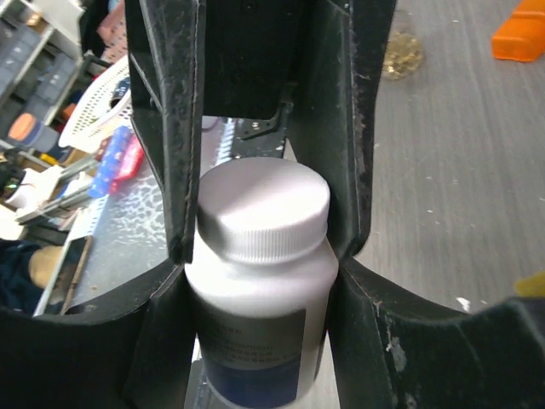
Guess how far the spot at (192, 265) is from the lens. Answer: Roughly 9.8 centimeters.
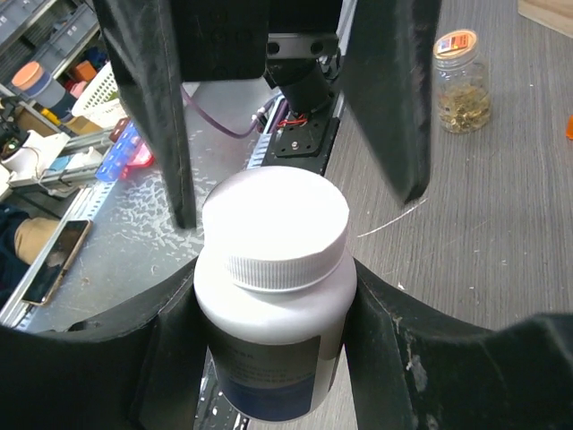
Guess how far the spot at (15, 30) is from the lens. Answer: Roughly 278.5 centimeters.
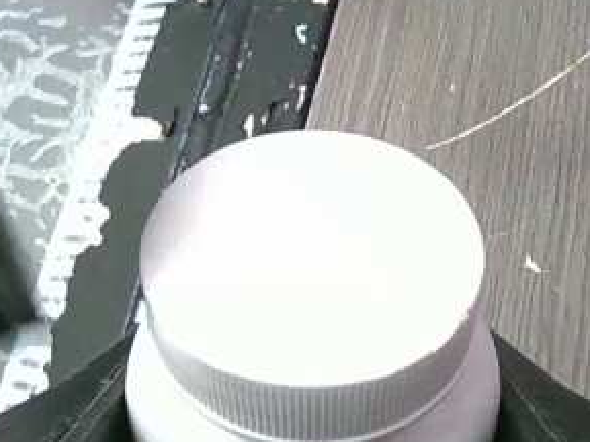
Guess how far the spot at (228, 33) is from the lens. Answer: Roughly 42.4 centimeters.
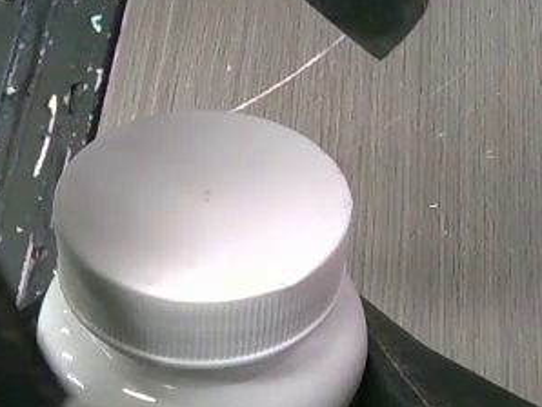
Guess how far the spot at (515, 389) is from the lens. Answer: Roughly 27.9 centimeters.
